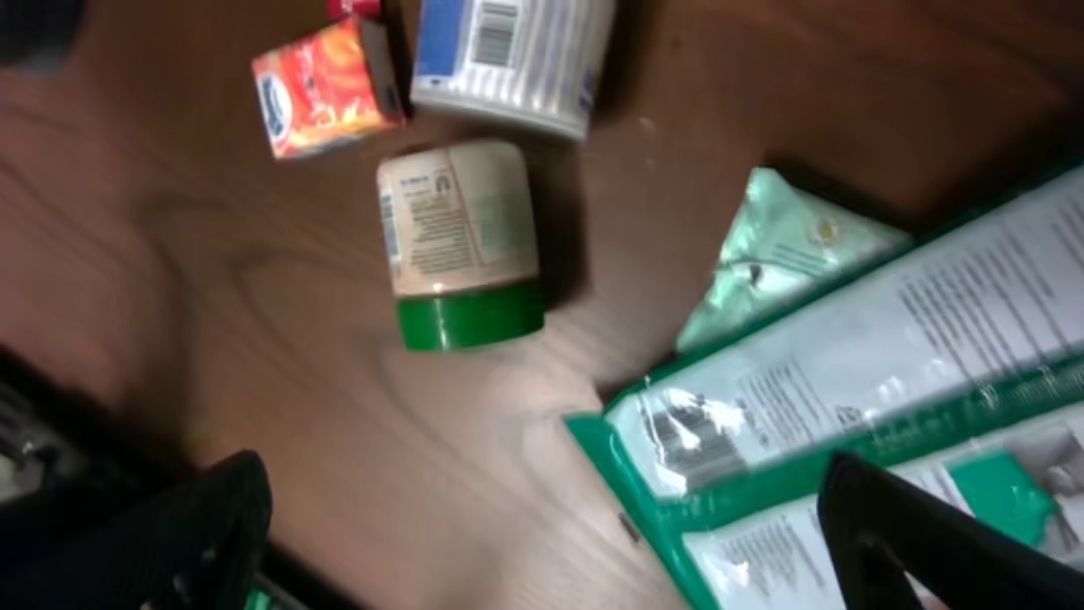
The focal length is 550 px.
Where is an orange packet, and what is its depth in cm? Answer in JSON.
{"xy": [326, 77], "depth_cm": 26.9}
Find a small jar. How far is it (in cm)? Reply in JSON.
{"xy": [458, 214], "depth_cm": 21.8}
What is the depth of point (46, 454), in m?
0.403
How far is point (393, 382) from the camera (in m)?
0.317
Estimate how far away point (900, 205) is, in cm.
21.9
